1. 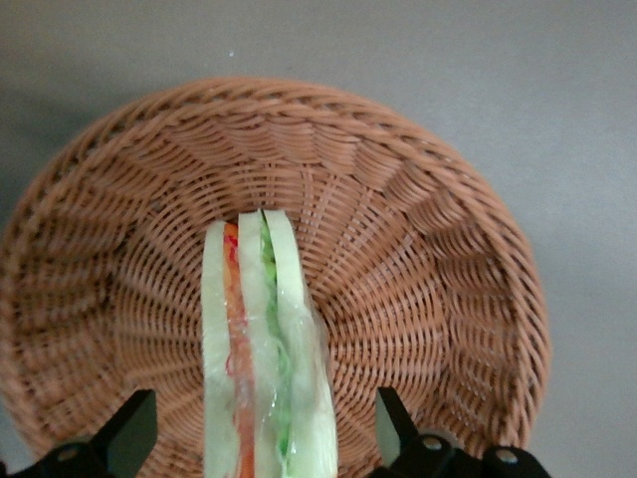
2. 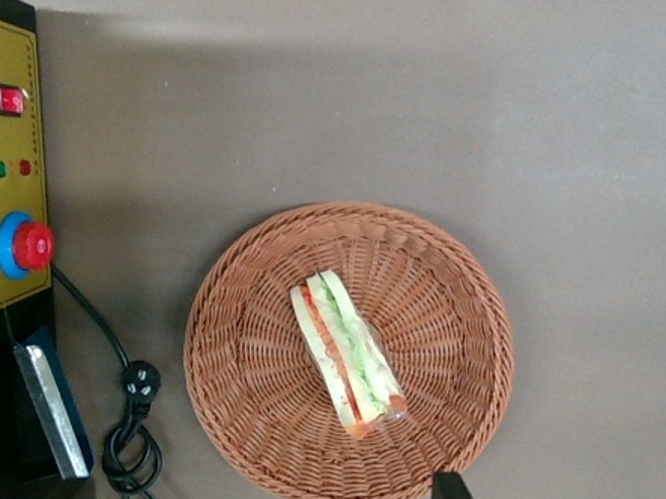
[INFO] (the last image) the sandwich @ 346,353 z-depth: 0.483 metres
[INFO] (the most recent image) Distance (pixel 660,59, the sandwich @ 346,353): 0.383 metres
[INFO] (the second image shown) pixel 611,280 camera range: 0.548 metres
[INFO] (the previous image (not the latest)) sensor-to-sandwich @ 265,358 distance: 0.170 metres
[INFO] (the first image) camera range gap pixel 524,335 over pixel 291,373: 0.026 metres
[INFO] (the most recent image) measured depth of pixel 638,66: 0.519 metres
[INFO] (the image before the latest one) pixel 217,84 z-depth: 0.171 metres
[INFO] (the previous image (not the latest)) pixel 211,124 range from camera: 0.185 metres
